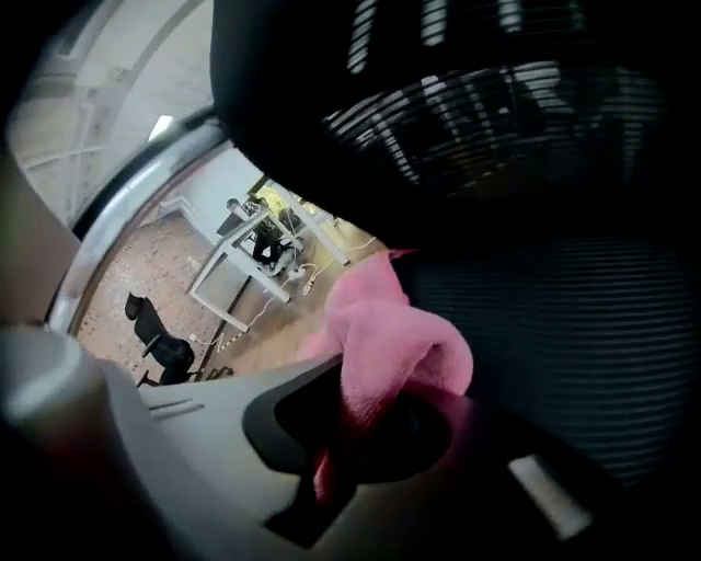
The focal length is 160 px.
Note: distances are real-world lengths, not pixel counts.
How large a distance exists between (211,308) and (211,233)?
2.510m

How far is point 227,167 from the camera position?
2.224 meters

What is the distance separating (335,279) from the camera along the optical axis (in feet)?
3.836

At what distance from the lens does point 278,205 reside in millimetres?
2996

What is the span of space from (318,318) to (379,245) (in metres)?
0.624

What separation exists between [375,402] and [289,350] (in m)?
1.024

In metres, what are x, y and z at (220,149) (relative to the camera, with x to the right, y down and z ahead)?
(-2.325, -2.188, 1.992)

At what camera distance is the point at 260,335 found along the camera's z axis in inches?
50.55

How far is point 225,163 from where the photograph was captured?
2.175 m

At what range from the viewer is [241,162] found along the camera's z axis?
7.450 feet

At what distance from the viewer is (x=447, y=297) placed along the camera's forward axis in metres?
0.110

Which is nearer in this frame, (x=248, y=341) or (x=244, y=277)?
(x=248, y=341)

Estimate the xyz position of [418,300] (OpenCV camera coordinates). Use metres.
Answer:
(0.050, 0.020, 0.123)

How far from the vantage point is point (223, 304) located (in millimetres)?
2615

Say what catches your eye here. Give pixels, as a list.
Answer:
- cloth [394,330]

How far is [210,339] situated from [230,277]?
142.3cm

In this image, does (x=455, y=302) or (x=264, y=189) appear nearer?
(x=455, y=302)

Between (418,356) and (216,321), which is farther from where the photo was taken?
(216,321)
